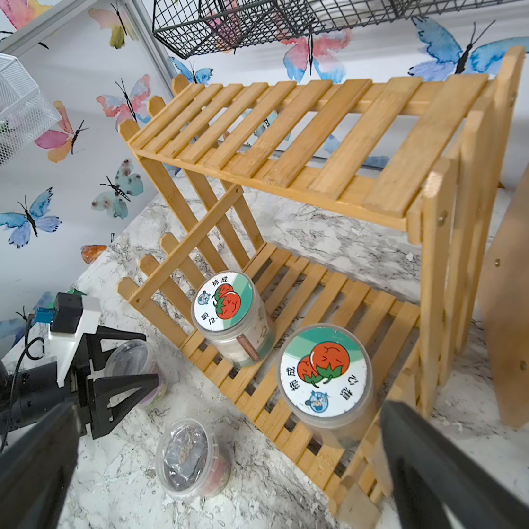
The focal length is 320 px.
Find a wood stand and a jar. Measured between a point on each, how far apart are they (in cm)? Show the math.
Wood stand: pixel (429, 196), depth ~ 12.8 cm
Jar: pixel (325, 382), depth ~ 27.7 cm
Difference across the image ~ 13.0 cm
Depth difference = 27.7 - 12.8 = 14.9 cm
Distance = sqrt(difference across the image**2 + depth difference**2) = sqrt(13.0**2 + 14.9**2) = 19.8 cm
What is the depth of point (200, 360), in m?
0.442
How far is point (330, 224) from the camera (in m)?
0.521
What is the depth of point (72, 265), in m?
0.795
